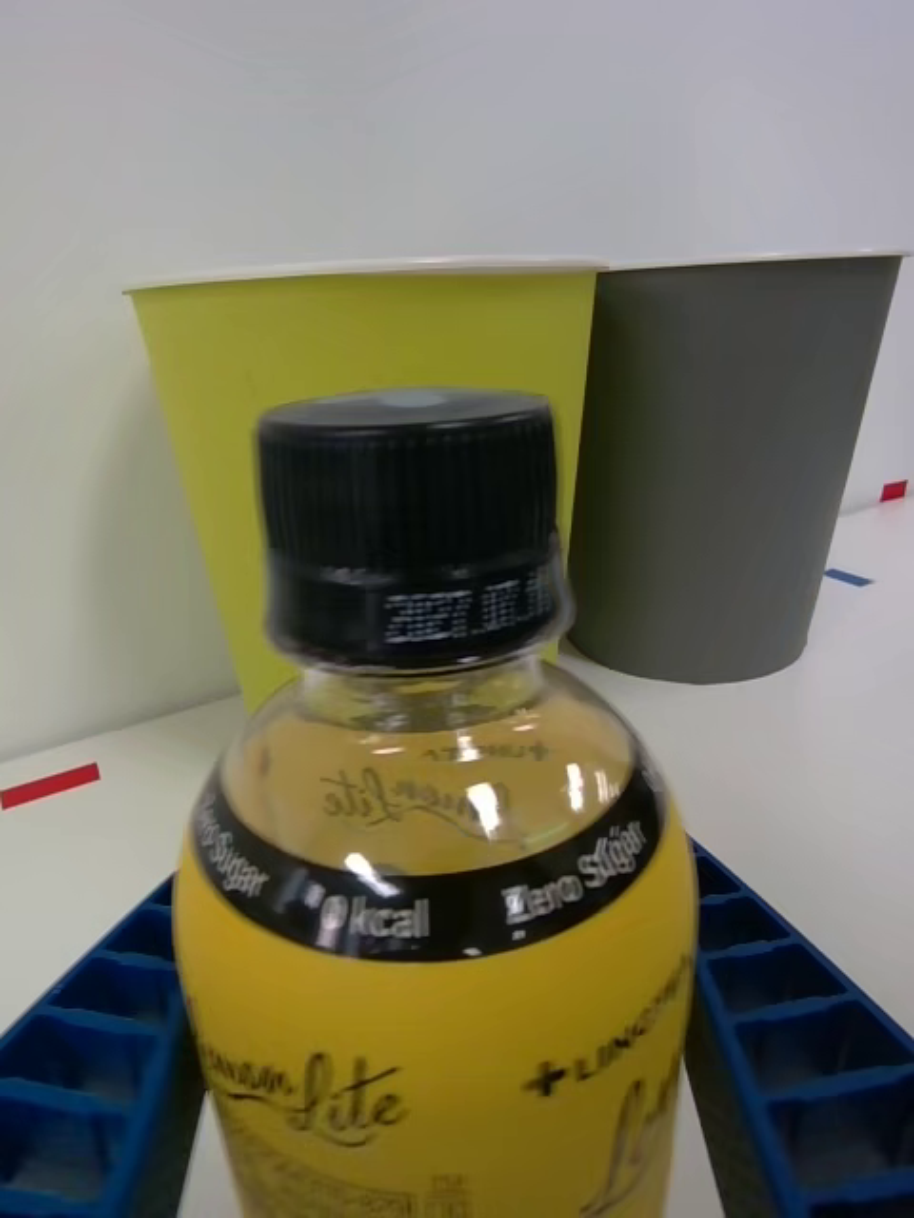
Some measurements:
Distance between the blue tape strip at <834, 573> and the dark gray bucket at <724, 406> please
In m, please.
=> Around 0.295 metres.
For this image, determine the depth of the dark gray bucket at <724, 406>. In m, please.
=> The depth is 0.373 metres.
